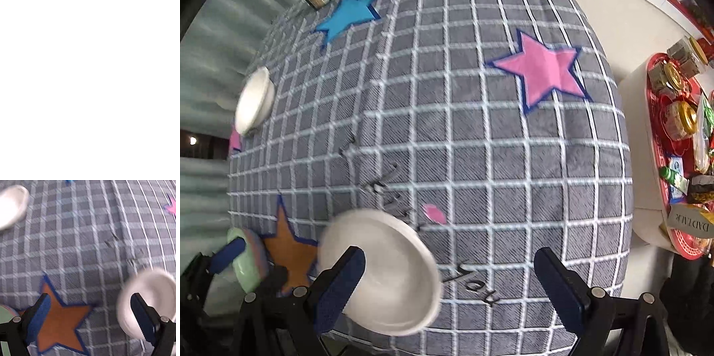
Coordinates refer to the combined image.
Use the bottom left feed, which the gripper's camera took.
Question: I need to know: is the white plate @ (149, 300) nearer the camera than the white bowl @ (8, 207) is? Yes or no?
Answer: Yes.

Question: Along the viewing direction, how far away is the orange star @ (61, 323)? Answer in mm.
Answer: 255 mm.

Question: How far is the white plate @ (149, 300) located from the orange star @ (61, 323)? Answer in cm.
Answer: 21 cm.

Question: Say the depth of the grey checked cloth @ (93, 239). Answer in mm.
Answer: 275 mm.

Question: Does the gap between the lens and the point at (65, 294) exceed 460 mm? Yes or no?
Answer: No.

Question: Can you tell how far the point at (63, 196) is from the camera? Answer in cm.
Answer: 29 cm.

